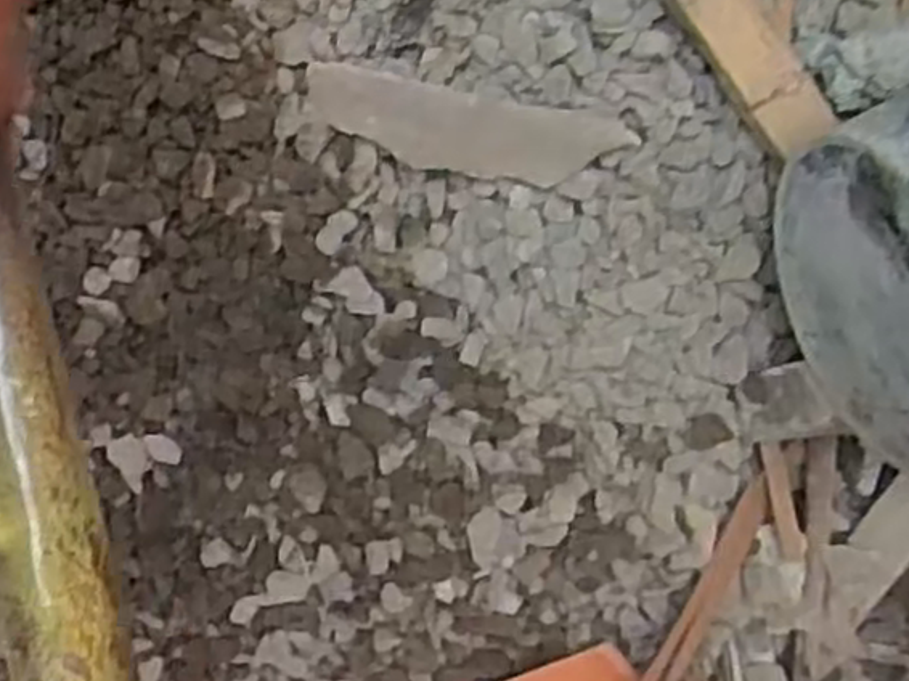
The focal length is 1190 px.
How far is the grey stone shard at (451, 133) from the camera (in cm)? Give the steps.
Opposite edges: (306, 75), (638, 142)
Physical size ≈ 22.5 cm
Size in pixels = √((638 - 306)² + (142 - 75)²) = 339 px
Distance = focal length · physical size / size in pixels = 1190 · 22.5 / 339 = 79.0 cm
